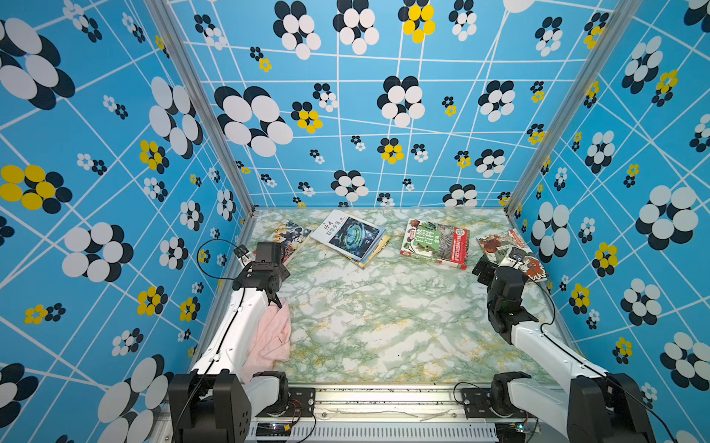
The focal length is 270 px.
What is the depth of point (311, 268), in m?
1.03
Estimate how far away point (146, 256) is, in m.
0.70
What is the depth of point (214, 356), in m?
0.43
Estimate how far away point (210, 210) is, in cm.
98.3
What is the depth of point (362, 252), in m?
1.05
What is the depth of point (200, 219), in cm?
91.0
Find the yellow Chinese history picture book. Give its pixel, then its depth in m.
(362, 264), 1.028 m
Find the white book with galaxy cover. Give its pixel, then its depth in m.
(356, 238), 1.100 m
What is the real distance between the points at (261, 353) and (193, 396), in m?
0.40
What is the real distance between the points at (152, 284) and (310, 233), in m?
0.54
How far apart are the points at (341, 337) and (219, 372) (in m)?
0.50
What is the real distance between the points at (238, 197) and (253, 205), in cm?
8.7
